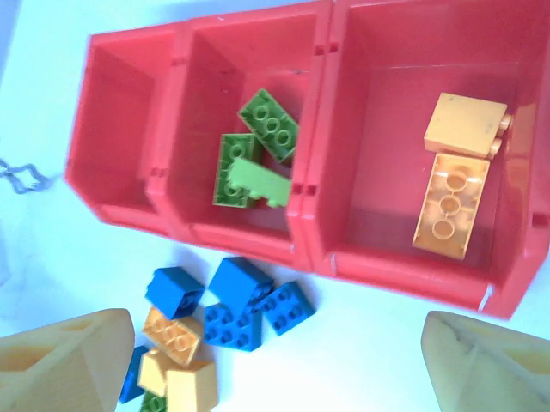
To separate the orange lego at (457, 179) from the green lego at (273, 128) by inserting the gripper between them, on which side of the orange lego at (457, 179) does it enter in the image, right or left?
left
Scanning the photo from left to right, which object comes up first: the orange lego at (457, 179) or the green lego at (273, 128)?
the green lego
